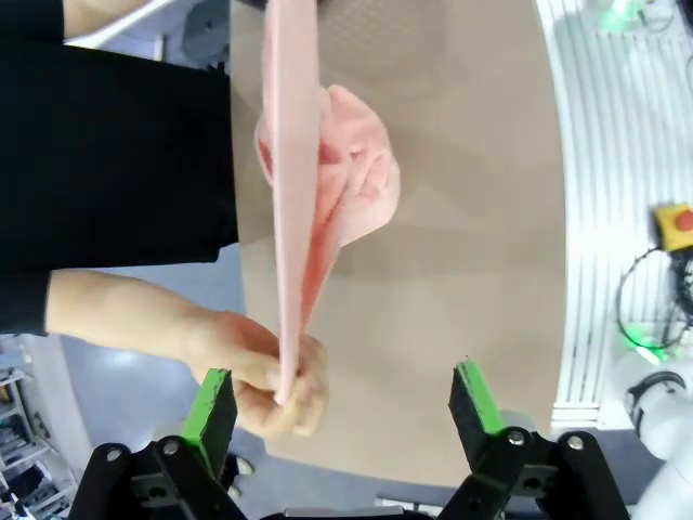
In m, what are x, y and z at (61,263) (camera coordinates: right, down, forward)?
(-0.416, -0.004, 0.471)

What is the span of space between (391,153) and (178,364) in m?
2.014

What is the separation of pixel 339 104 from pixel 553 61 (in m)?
0.439

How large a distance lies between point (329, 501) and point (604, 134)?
205.5 centimetres

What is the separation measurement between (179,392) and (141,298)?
203.7 cm

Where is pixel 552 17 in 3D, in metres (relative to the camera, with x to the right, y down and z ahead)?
(0.422, -0.505, 0.606)

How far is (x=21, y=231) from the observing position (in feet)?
1.315

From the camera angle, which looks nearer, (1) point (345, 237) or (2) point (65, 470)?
(1) point (345, 237)

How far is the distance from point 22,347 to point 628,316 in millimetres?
4659

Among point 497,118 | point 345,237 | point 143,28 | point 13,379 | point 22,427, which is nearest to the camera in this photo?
point 497,118

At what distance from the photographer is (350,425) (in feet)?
2.421

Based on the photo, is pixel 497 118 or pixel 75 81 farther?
pixel 497 118

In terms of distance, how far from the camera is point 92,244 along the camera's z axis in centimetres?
51.4

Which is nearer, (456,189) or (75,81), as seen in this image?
(75,81)

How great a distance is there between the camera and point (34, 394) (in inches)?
123.02

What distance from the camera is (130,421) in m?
2.449

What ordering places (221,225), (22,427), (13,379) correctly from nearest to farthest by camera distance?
(221,225)
(13,379)
(22,427)

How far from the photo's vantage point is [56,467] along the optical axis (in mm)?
3239

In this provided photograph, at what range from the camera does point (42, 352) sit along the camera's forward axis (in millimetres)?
2810

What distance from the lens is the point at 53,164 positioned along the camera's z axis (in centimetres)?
42.4

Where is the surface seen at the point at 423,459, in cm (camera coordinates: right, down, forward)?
(15.3, 37.6, 69.3)

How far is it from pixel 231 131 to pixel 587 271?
76.6cm

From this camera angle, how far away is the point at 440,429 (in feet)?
2.205
